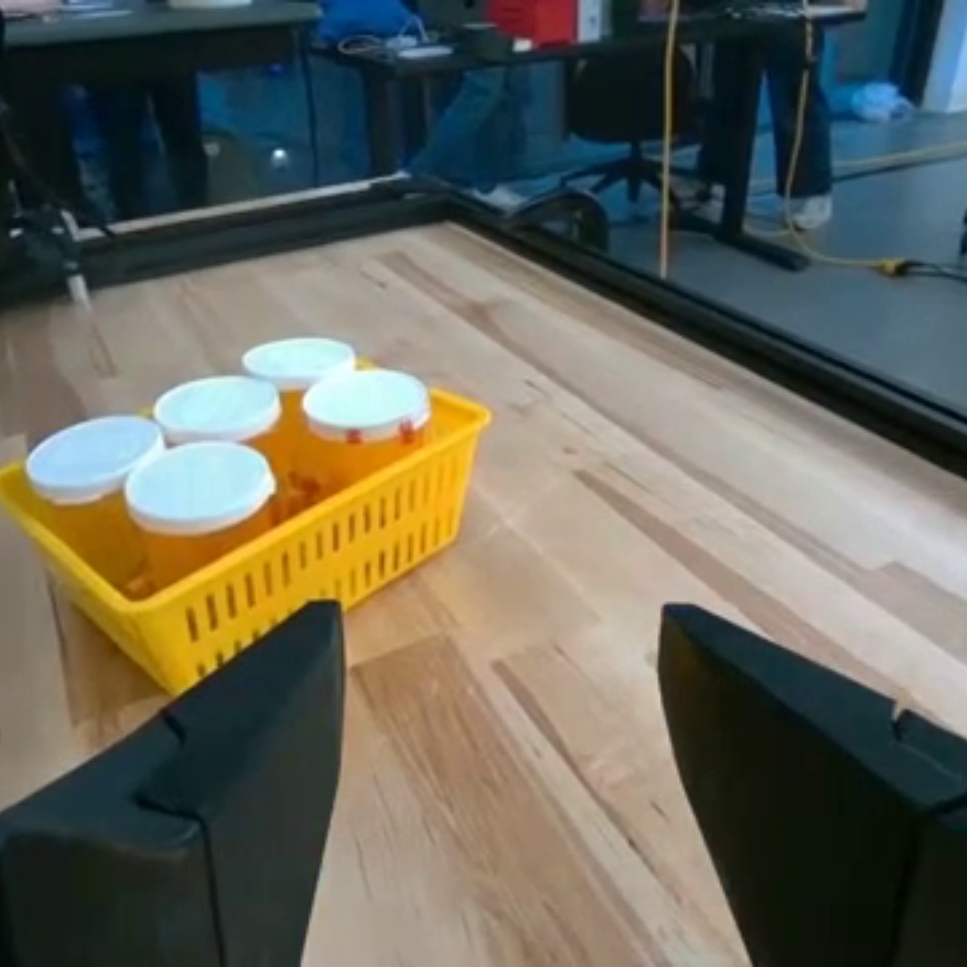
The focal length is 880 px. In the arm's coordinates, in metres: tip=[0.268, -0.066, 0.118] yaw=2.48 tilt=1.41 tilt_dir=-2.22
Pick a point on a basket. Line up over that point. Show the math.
Basket: pixel (377, 527)
Where the gripper would land: below the image
Offset right in the image ≈ -0.038 m
Offset up in the image ≈ 0.171 m
Image right, in the arm's axes = (cos(yaw), sin(yaw)) = (cos(2.48), sin(2.48)) = (-0.789, 0.614)
Image up, in the arm's axes = (-sin(yaw), cos(yaw)) = (-0.614, -0.789)
Move = offset right × image right + offset up × image up = -0.038 × (-0.789, 0.614) + 0.171 × (-0.614, -0.789) = (-0.075, -0.158) m
Goal = tip + move = (0.268, -0.066) + (-0.075, -0.158) = (0.193, -0.224) m
Distance to move = √((-0.075)² + (-0.158)²) = 0.175 m
Lined up to begin with (within 0.02 m)? 0.175 ≥ 0.02, so no
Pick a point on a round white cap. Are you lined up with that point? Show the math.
Round white cap: pixel (221, 406)
Where the gripper would land: below the image
Offset right in the image ≈ -0.090 m
Offset up in the image ≈ 0.197 m
Image right, in the arm's axes = (cos(yaw), sin(yaw)) = (cos(2.48), sin(2.48)) = (-0.789, 0.614)
Image up, in the arm's axes = (-sin(yaw), cos(yaw)) = (-0.614, -0.789)
Move = offset right × image right + offset up × image up = -0.090 × (-0.789, 0.614) + 0.197 × (-0.614, -0.789) = (-0.050, -0.211) m
Goal = tip + move = (0.268, -0.066) + (-0.050, -0.211) = (0.218, -0.277) m
Distance to move = √((-0.050)² + (-0.211)²) = 0.217 m
Lined up (within 0.02 m)? 0.217 ≥ 0.02, so no
